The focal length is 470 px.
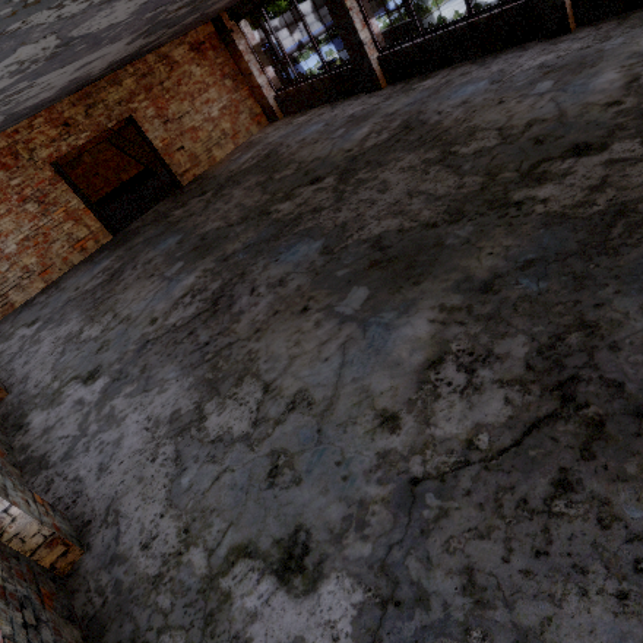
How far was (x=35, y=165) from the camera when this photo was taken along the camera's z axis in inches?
444

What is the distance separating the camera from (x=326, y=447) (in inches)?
131

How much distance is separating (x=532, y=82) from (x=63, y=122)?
10.6m

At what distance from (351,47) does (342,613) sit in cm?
1129

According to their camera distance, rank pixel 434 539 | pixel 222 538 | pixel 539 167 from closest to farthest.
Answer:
pixel 434 539 → pixel 222 538 → pixel 539 167

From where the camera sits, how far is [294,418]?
147 inches

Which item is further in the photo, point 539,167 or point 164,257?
point 164,257

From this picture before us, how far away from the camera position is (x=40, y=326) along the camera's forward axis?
30.6 feet

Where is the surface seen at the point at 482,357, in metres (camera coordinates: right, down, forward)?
(1.13, 0.24, 3.19)

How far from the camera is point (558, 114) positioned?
529 cm

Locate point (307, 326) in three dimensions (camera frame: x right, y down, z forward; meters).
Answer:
(-0.12, 0.03, 4.61)

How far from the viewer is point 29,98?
26.0ft

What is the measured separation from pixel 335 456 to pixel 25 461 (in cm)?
399

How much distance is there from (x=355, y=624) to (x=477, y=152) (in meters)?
5.17

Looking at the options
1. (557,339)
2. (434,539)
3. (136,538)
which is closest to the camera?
(434,539)

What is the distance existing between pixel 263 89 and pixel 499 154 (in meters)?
10.6

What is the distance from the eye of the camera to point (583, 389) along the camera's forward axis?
8.61 feet

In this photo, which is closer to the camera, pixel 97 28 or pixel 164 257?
pixel 97 28

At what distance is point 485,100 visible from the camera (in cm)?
687

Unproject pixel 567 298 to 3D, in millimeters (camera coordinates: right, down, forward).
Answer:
(1744, -165, 3167)

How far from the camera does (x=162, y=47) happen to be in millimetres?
12438

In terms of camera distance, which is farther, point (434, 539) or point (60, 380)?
point (60, 380)

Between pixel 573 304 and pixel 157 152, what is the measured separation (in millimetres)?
12540
